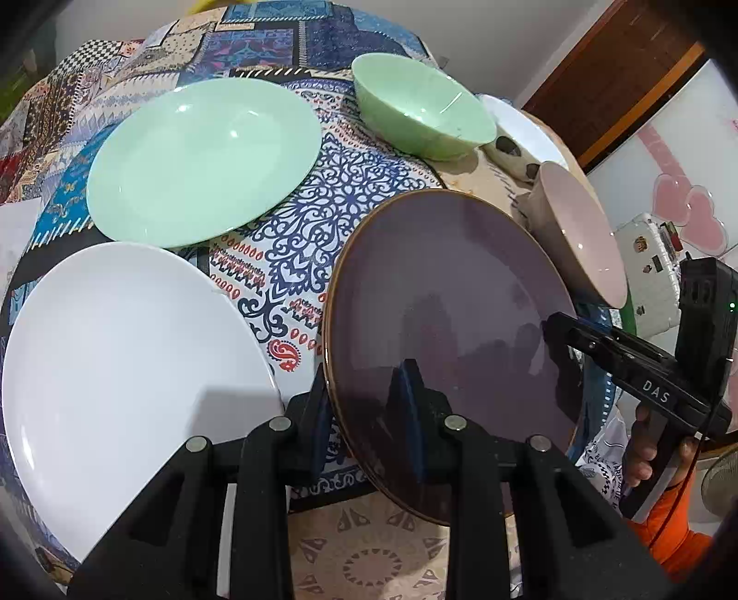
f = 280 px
(1) Please compare the purple plate at (443,305) and the surface at (381,411) and say which is nearer to the camera.
Solution: The surface at (381,411).
(2) Guess how far the surface at (598,390) is from the lens. A rough figure will do.
Solution: 21 centimeters.
(3) How much distance separates the camera from the surface at (351,156)? A rough figure will do.
Solution: 19 centimeters.
(4) How far is the surface at (380,509) from the purple plate at (443,305)? A rough figure will do.
Solution: 12 centimeters.
(5) Can you tell how far the surface at (380,509) is from the camera? A rough figure will do.
Solution: 11 centimeters.
(6) Which has the larger depth value, the surface at (486,191) or the surface at (398,519)?
Solution: The surface at (486,191).
(7) Tell me how far into the scene the surface at (276,367) sits, measured from the camera. A rough figure will do.
Solution: 13 centimeters.
